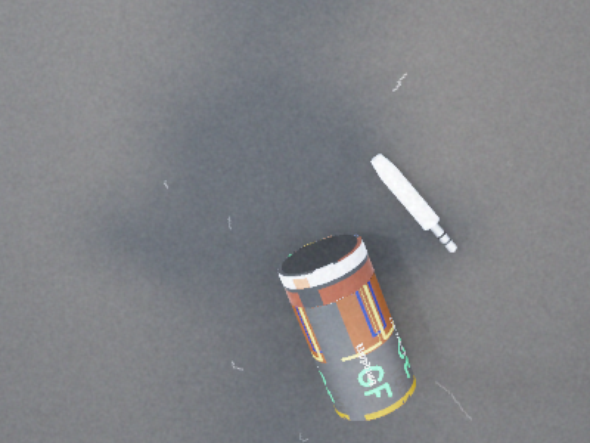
<question>What's the depth to the battery at (348, 327)? I need it in inches. Leave out the unit.</question>
<answer>9.6</answer>
<question>At what distance from the camera does the plug at (410, 200) appear? I need it in inches. Leave out the unit.</question>
<answer>10.1</answer>
<question>What's the camera depth reading for point (160, 330)? I need it in inches. Leave out the unit.</question>
<answer>11.2</answer>
<question>Next, the distance between point (126, 239) and point (95, 253). I need it in inches. Leave out the unit.</question>
<answer>0.5</answer>
<question>Taking depth into account, what's the distance between the plug at (410, 200) and the battery at (348, 327)? I need it in inches. Leave out the unit.</question>
<answer>2.1</answer>
<question>What distance is point (126, 239) from the camera at? I need it in inches. Leave out the unit.</question>
<answer>10.8</answer>
<question>How much is the distance from point (329, 194) to point (413, 73)? I need it in inches. Leave out the unit.</question>
<answer>2.2</answer>
